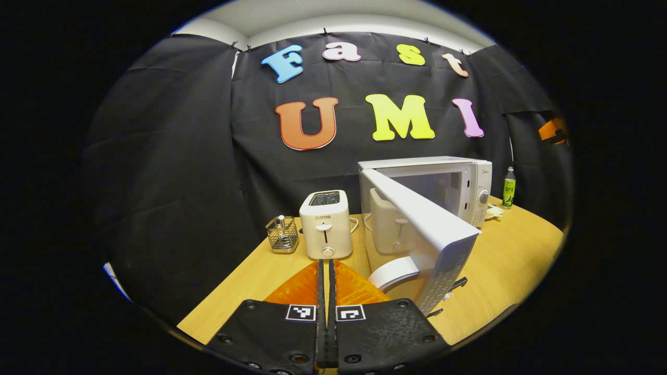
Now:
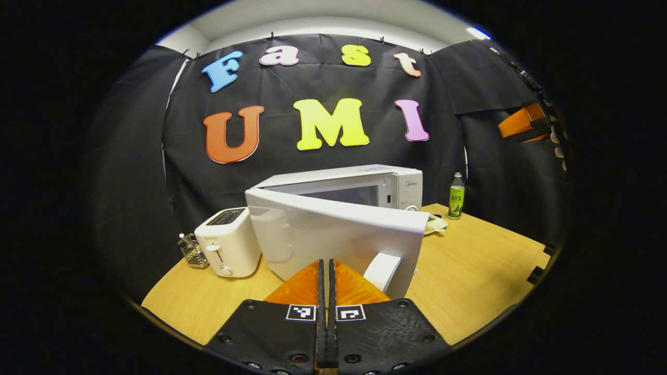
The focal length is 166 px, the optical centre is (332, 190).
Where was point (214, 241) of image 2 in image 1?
[326, 220]
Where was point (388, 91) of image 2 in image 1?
[445, 90]
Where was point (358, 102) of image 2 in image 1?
[422, 99]
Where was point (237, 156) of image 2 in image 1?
[315, 144]
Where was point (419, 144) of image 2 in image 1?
[475, 140]
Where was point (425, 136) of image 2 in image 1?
[481, 133]
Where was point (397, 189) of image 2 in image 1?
[476, 175]
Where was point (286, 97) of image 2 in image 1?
[357, 90]
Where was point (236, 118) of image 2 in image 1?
[311, 108]
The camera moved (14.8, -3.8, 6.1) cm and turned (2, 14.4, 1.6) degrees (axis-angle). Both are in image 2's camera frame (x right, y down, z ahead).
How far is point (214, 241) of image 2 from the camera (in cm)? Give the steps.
Match in image 1: (326, 220)
Lens distortion: too large to triangulate
Depth ≈ 27.7 cm
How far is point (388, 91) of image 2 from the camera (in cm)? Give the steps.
Match in image 1: (445, 90)
Lens distortion: too large to triangulate
Depth ≈ 72.1 cm
